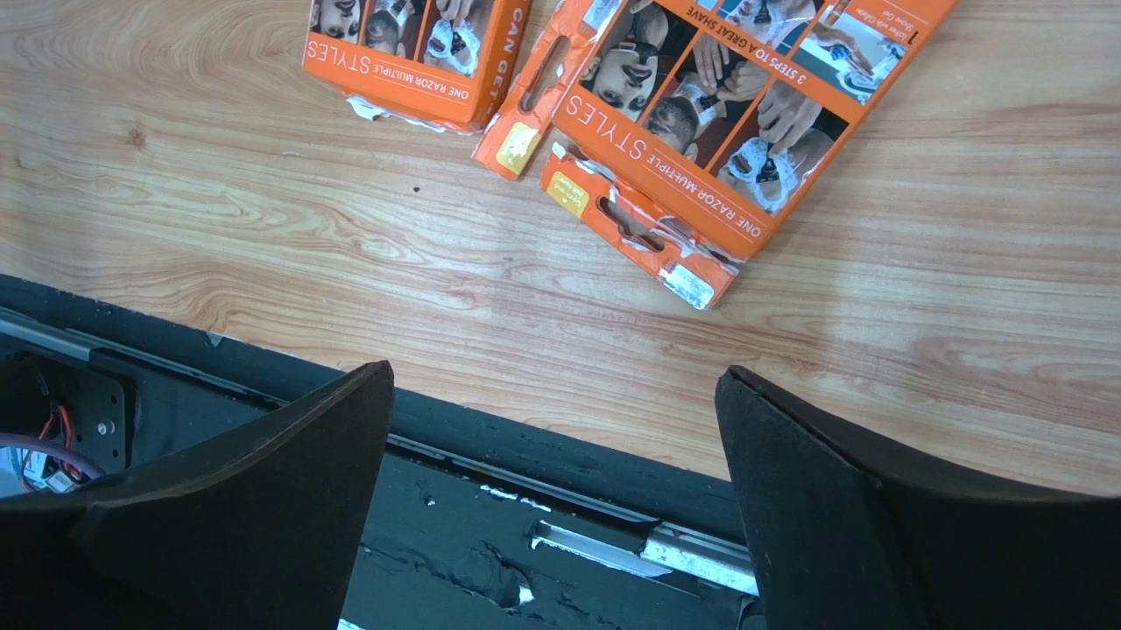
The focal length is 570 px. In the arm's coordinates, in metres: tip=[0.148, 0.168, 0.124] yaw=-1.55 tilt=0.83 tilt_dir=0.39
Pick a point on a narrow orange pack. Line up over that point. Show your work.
Narrow orange pack: at (418, 58)
Going straight down, the gripper lands at: (647, 322)
Error right in the picture ≈ -0.098 m
Error up in the picture ≈ 0.118 m
Picture right, in the arm's axes = (cos(yaw), sin(yaw)) = (cos(-1.55), sin(-1.55)) = (0.021, -1.000)
Picture up, in the arm's axes = (-sin(yaw), cos(yaw)) = (1.000, 0.021)
Move = error right * picture right + error up * picture up = -0.098 * (0.021, -1.000) + 0.118 * (1.000, 0.021) = (0.116, 0.100) m
New position = tip + move = (0.148, 0.168) + (0.116, 0.100) = (0.264, 0.268) m
Distance to move = sqrt(0.116^2 + 0.100^2) = 0.153 m
Lined up already (within 0.02 m)? 0.153 >= 0.02, so no
